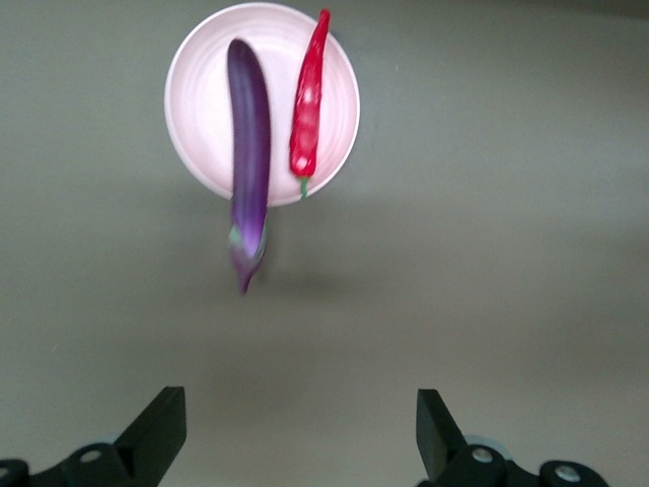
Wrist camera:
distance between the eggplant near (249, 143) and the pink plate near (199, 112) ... 7.7 cm
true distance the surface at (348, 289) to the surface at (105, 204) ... 29.2 cm
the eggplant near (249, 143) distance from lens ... 38.7 cm
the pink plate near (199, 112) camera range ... 41.4 cm
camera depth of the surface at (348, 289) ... 48.0 cm
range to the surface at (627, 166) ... 47.3 cm
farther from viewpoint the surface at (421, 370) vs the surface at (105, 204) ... The surface at (421, 370)
